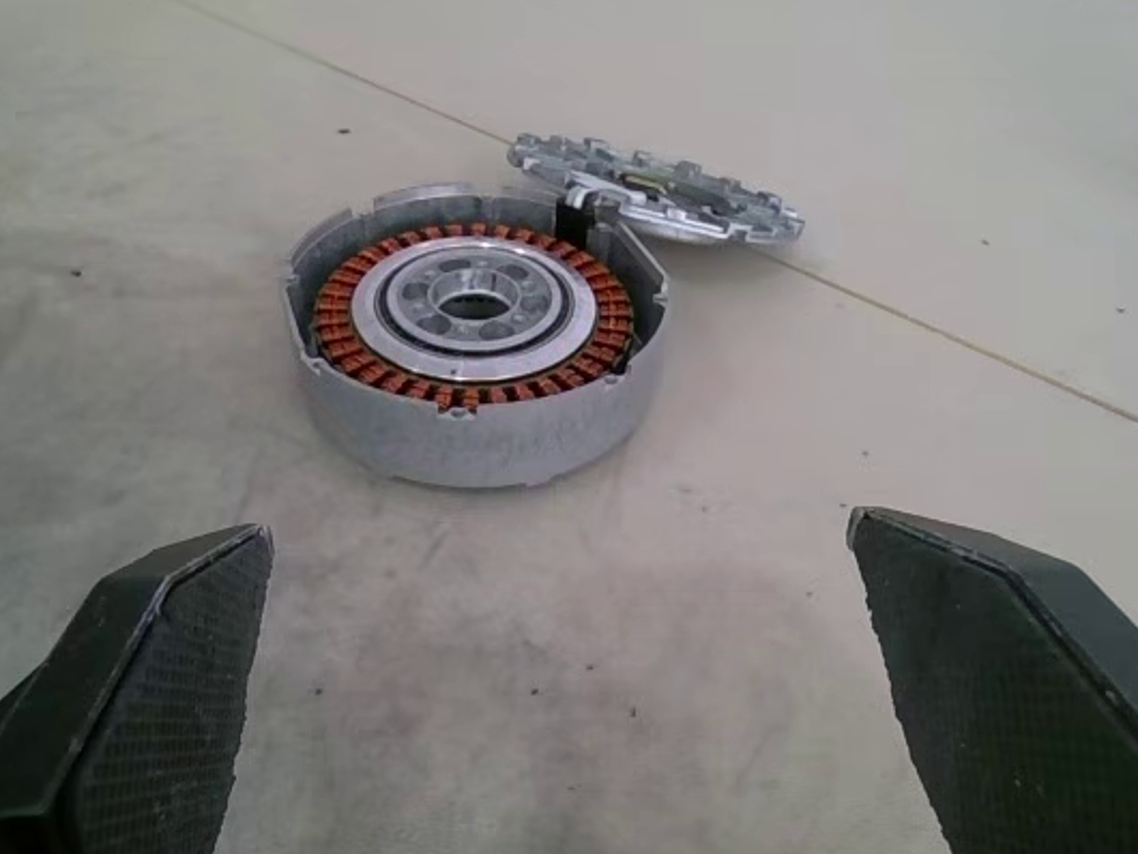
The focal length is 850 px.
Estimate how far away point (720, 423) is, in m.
0.21
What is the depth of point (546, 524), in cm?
19.2
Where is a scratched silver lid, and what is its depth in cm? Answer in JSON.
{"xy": [664, 198], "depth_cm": 25.4}
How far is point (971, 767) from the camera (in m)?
0.07
